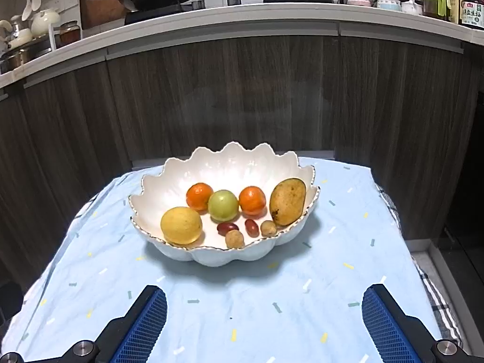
In this image, which is closer: the scalloped white bowl located at (234, 167) or the green round fruit located at (224, 203)?

The green round fruit is closer.

Okay, the mango located at (287, 199) versus the pale blue cloth located at (292, 306): which one's closer to the camera?

Closer: the pale blue cloth

How wide is the green round fruit located at (224, 203), so I know how far to open the claw?

That'd be about 46 mm.

